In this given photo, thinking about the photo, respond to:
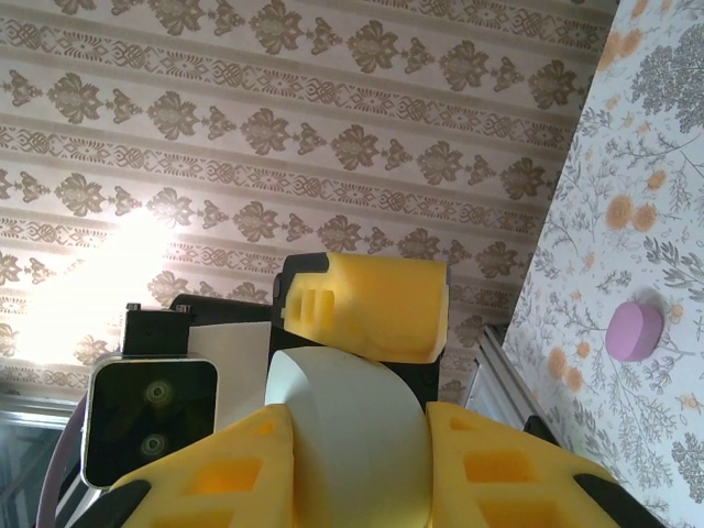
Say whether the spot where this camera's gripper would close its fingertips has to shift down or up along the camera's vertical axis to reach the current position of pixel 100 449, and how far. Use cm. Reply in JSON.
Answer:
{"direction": "down", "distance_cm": 2.5}

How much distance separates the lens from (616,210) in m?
0.481

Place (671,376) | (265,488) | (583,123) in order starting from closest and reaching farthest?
(265,488), (671,376), (583,123)

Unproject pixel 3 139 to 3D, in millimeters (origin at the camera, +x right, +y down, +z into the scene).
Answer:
(-516, -183, 624)

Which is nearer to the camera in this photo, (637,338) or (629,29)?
(637,338)

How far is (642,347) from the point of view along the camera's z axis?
0.398 m

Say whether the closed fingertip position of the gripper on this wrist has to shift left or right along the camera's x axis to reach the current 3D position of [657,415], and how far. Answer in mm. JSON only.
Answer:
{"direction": "right", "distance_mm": 275}

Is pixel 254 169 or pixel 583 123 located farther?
pixel 254 169

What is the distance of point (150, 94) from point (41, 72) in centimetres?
14.8

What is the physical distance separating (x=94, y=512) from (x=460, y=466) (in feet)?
0.176

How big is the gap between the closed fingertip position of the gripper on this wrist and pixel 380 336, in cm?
2.1

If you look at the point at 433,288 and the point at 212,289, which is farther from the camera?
the point at 212,289

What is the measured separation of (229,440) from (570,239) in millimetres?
577

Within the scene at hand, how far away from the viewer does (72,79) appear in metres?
0.599

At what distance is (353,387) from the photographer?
84 millimetres

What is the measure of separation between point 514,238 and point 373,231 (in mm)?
237

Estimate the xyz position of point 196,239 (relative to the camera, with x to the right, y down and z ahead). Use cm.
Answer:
(-25.8, -4.0, 69.5)

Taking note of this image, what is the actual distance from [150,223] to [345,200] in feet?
1.032

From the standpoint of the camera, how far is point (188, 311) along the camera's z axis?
0.171 metres

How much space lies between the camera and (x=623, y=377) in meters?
0.435

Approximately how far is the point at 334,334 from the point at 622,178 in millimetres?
494

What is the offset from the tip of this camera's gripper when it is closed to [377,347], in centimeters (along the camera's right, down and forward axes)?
(0.4, -1.6, 0.6)

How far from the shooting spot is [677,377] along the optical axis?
1.228 ft

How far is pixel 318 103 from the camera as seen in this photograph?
63.0 centimetres

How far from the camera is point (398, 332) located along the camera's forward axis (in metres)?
0.100

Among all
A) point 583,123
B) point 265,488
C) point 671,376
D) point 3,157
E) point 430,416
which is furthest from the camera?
point 3,157

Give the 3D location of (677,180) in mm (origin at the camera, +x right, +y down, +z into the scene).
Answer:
(307, -79, 405)
